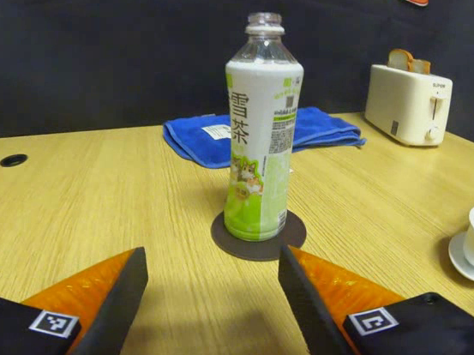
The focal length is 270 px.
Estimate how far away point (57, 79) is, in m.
0.507
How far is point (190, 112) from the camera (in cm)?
61.1
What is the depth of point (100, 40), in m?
0.498
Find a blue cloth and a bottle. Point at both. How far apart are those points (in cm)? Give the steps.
Blue cloth: pixel (321, 130), depth ≈ 50.8 cm
Bottle: pixel (264, 72), depth ≈ 18.3 cm
Offset in the image plane ≈ 18.8 cm
Depth offset = 50.8 - 18.3 = 32.5 cm
Straight-line distance = sqrt(offset in the image plane^2 + depth offset^2) = sqrt(18.8^2 + 32.5^2) = 37.5 cm
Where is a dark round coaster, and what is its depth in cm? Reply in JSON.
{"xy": [253, 250], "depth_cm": 24.1}
